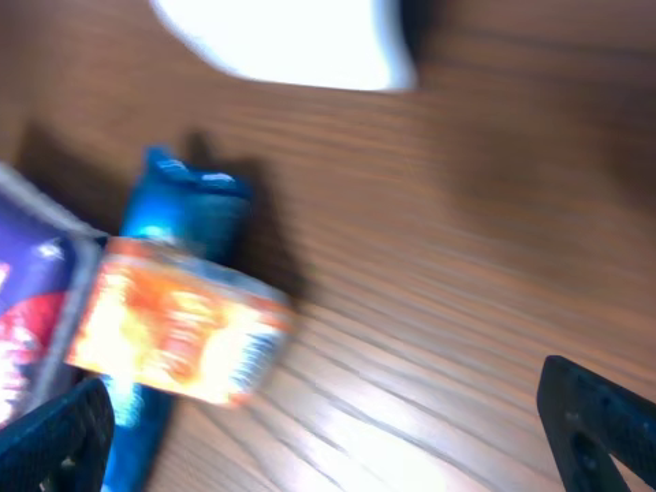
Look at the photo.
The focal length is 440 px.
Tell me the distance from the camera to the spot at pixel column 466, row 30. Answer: It's roughly 6.7 in from the lens.
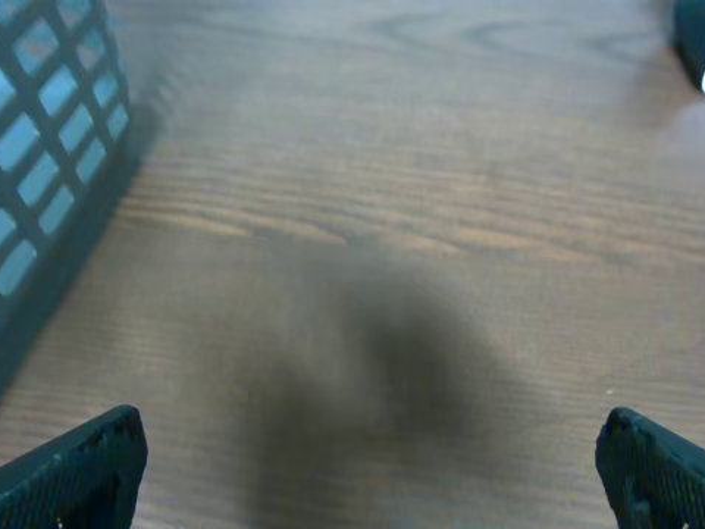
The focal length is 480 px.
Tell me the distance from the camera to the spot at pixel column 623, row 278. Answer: It's roughly 11.4 in from the lens.
